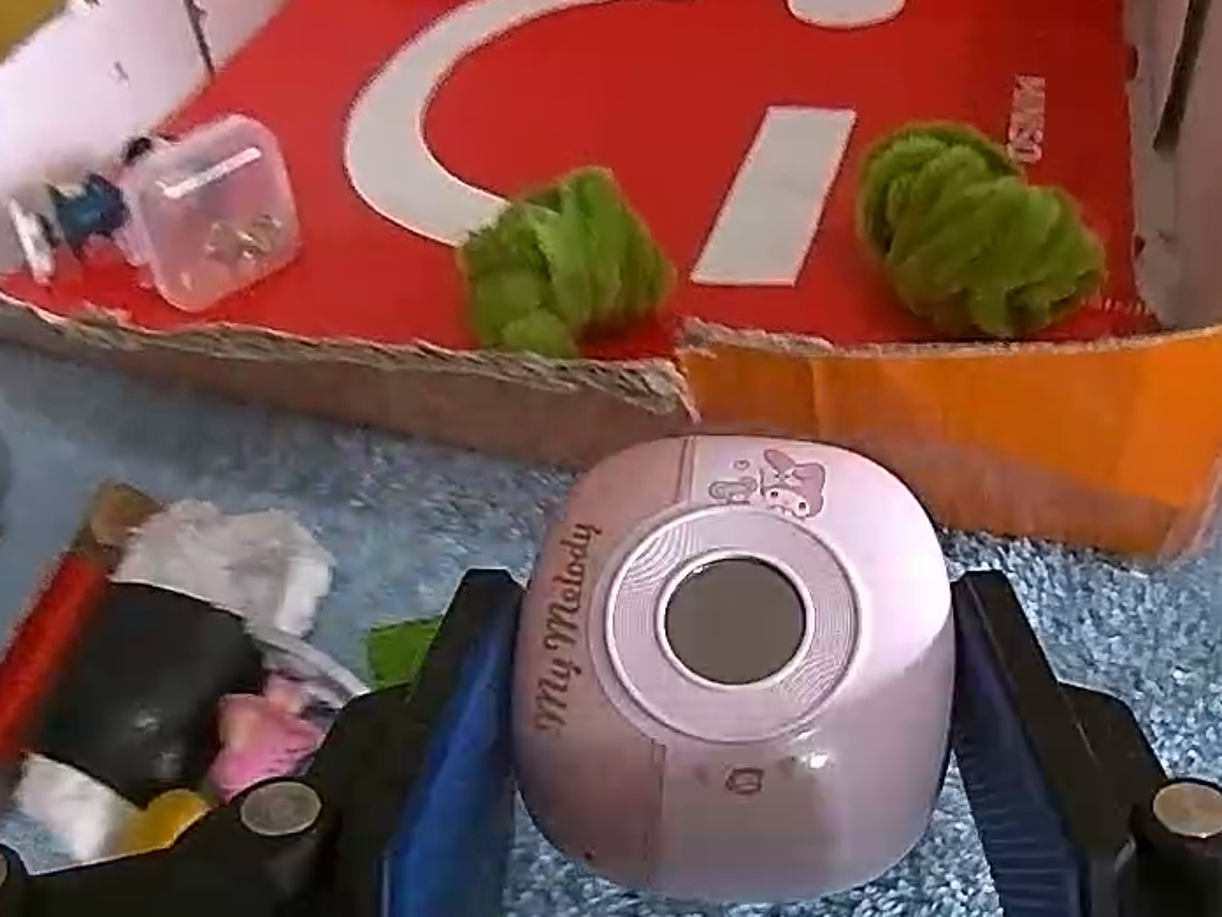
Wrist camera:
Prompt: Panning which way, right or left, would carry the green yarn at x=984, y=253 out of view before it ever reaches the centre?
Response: Left.

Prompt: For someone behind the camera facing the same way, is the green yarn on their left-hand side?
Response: No.

